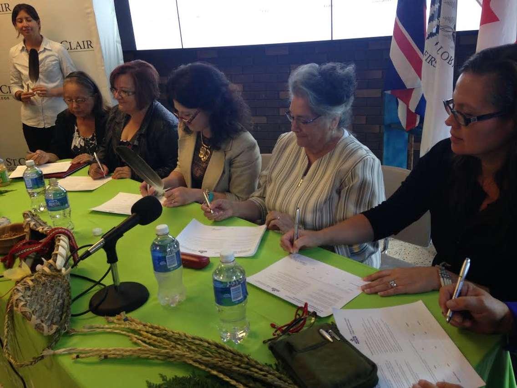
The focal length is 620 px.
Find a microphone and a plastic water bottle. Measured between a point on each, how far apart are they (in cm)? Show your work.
Microphone: at (136, 218), depth ≈ 137.0 cm
Plastic water bottle: at (231, 298), depth ≈ 126.8 cm
Difference across the image ≈ 26.4 cm
Depth difference = 137.0 - 126.8 = 10.2 cm
Total distance = sqrt(difference across the image^2 + depth difference^2) = sqrt(26.4^2 + 10.2^2) = 28.3 cm
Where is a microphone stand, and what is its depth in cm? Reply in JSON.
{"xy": [117, 289], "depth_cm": 146.0}
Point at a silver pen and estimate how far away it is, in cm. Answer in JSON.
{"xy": [459, 284], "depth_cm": 132.1}
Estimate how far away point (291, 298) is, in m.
1.433
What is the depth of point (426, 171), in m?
1.724
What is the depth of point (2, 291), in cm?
155.5
